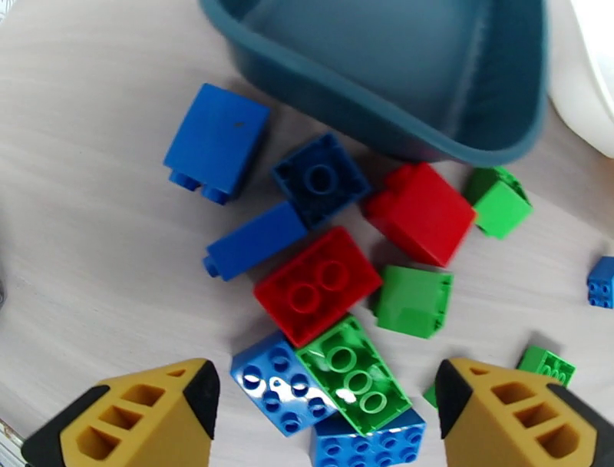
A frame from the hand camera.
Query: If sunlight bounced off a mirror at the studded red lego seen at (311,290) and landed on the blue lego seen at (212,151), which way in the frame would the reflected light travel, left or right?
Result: left
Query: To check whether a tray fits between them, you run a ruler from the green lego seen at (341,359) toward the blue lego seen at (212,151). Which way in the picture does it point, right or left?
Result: left
